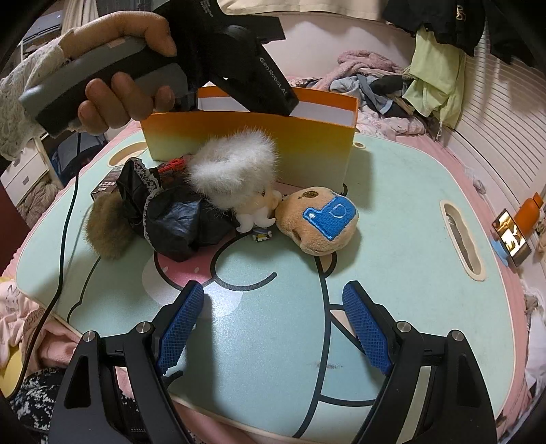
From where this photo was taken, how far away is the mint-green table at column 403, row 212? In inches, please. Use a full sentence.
Relative to the camera, the mint-green table at column 403, row 212 sits at a depth of 7 inches.
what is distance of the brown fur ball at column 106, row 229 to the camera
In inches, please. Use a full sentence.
The range from the camera to the brown fur ball at column 106, row 229 is 5 inches.
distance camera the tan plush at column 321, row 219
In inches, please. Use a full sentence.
The distance from the camera to the tan plush at column 321, row 219 is 5 inches.
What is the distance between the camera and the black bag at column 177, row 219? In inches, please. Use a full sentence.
Along the camera's viewing axis, the black bag at column 177, row 219 is 5 inches out.
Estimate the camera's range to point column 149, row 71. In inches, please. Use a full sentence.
Point column 149, row 71 lies at roughly 3 inches from the camera.
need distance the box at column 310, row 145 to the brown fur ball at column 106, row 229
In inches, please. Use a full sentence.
The real-world distance between the box at column 310, row 145 and the brown fur ball at column 106, row 229 is approximately 7 inches.
